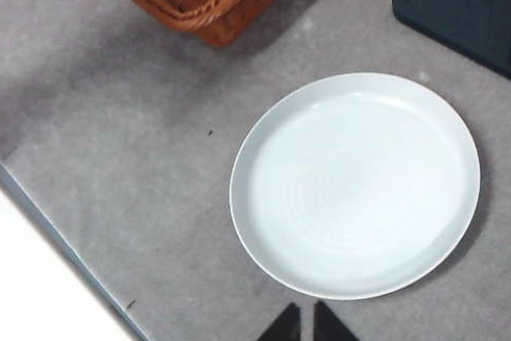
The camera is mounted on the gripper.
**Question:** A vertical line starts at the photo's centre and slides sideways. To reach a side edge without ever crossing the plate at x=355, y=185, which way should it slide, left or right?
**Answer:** left

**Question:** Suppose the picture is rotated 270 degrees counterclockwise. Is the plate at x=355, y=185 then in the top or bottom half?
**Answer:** bottom

